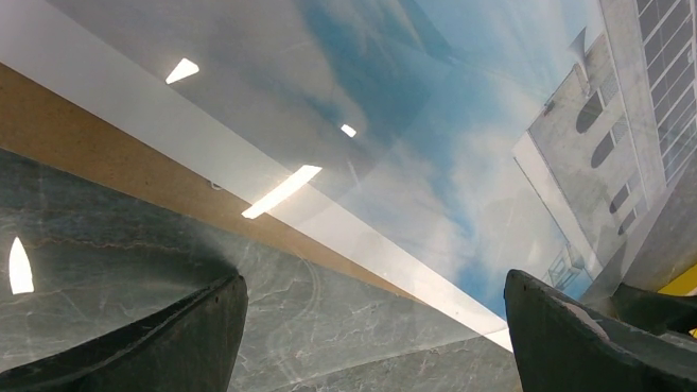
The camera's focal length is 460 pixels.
TCP lateral offset to the brown board at <47, 128>: 2.7 inches to the left.
